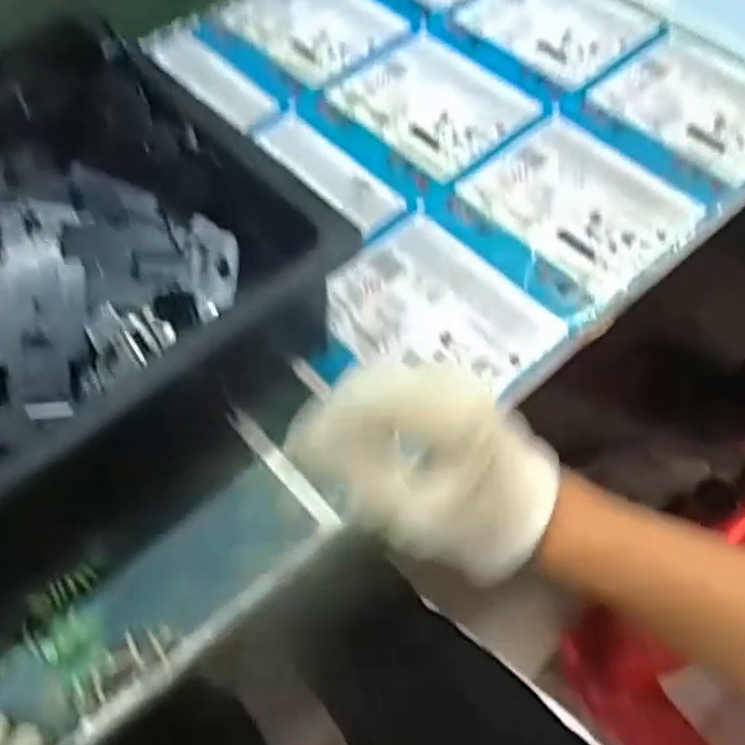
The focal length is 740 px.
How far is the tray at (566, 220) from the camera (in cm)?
51.1
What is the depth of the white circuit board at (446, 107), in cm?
57.5
